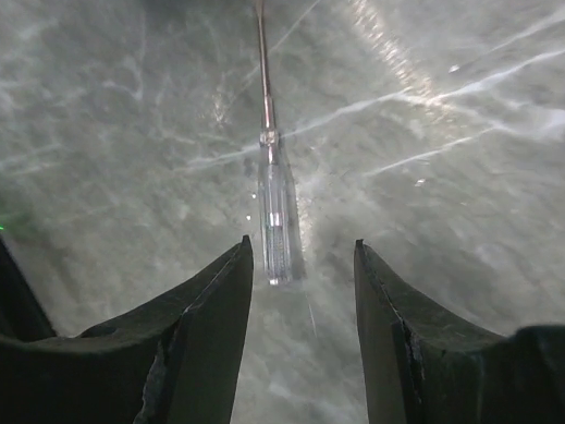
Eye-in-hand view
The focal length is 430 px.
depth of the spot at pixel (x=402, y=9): 0.18 metres
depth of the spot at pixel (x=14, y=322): 0.25 metres
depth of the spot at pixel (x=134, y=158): 0.22 metres
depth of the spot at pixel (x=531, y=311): 0.17 metres
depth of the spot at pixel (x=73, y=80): 0.23 metres
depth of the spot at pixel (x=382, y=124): 0.19 metres
